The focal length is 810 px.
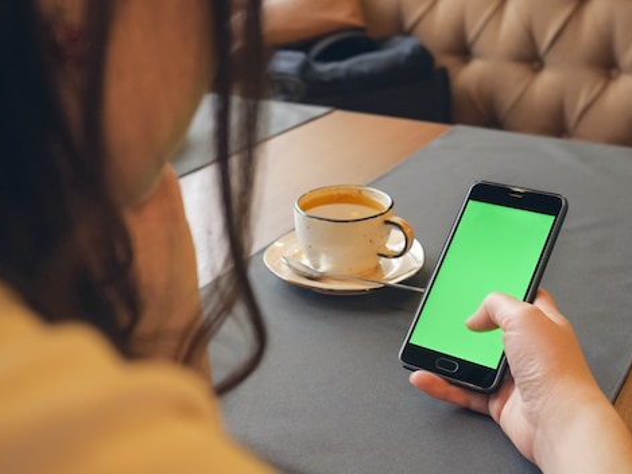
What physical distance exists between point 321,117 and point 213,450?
1133 mm

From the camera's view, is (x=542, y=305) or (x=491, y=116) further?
(x=491, y=116)

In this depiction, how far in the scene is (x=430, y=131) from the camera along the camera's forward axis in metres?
1.23

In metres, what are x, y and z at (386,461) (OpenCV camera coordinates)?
(0.05, 0.15, 0.56)

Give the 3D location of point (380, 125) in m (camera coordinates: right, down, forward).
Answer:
(0.10, -0.17, 1.26)

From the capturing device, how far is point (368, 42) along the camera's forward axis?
201cm

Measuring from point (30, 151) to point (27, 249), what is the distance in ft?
0.12

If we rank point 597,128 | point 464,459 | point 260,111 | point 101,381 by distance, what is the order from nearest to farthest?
point 101,381 < point 260,111 < point 464,459 < point 597,128

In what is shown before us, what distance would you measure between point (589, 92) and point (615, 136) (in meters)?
0.12

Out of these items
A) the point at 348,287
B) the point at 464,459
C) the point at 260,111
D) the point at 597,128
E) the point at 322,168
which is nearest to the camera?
the point at 260,111

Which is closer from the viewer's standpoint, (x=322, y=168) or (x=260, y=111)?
(x=260, y=111)

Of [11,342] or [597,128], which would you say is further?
[597,128]

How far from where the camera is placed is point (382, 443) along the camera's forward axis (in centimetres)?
58

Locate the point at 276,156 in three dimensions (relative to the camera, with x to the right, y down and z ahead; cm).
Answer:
(-5, -11, 114)

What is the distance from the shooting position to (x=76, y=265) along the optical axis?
33 cm

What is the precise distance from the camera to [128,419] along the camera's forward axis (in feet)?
0.67

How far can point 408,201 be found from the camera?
97 cm

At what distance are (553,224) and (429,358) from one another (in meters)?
0.16

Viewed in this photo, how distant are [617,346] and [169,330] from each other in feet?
1.25

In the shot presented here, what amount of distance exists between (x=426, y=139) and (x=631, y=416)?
66 cm

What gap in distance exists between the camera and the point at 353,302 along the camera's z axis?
761mm

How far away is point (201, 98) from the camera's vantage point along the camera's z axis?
0.43 meters

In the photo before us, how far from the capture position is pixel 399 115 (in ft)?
6.12
